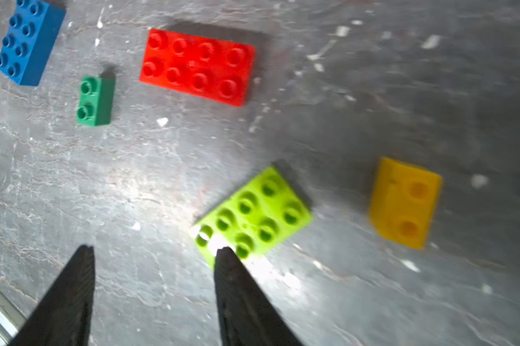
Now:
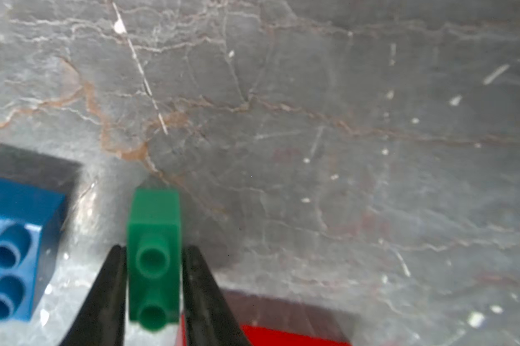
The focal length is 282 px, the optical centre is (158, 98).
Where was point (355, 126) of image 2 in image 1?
out of view
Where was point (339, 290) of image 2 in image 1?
[249, 16]
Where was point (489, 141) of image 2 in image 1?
out of view
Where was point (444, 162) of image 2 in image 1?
out of view
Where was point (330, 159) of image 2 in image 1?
out of view
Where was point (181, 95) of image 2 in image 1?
out of view
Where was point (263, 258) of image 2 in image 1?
out of view
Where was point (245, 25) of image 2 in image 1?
out of view
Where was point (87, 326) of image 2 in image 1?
on the gripper
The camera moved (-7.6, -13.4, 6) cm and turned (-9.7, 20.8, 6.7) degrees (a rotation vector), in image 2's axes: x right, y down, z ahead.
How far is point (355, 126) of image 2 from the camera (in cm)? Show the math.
In image 1: out of view, so can't triangulate
Depth ≈ 8.7 cm
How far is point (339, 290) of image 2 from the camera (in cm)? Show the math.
In image 1: (249, 16)
Lens distortion: small, but non-square pixels can throw off triangulation
Depth ≈ 9.6 cm
